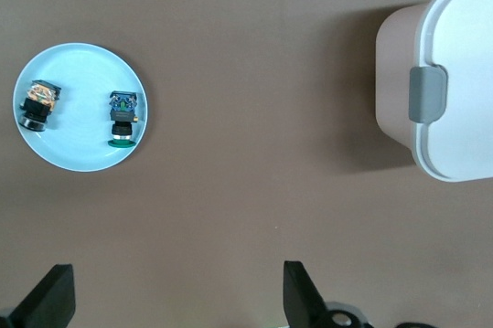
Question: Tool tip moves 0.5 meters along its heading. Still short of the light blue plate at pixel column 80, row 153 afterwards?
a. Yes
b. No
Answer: b. No

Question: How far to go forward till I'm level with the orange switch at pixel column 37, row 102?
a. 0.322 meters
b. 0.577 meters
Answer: a. 0.322 meters

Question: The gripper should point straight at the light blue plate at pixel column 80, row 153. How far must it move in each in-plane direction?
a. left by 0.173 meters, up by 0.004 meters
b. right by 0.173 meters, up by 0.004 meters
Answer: a. left by 0.173 meters, up by 0.004 meters

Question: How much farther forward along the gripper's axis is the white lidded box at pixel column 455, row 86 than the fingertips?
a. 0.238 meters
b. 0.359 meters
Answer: a. 0.238 meters

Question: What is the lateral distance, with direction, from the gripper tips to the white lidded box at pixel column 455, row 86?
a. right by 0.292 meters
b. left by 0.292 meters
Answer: a. right by 0.292 meters

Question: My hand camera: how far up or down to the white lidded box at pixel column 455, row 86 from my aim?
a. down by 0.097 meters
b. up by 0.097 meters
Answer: b. up by 0.097 meters

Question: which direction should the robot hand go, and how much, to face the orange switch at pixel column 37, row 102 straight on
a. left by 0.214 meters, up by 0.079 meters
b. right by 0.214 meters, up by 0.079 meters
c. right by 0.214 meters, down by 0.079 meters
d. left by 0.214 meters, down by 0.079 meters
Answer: a. left by 0.214 meters, up by 0.079 meters

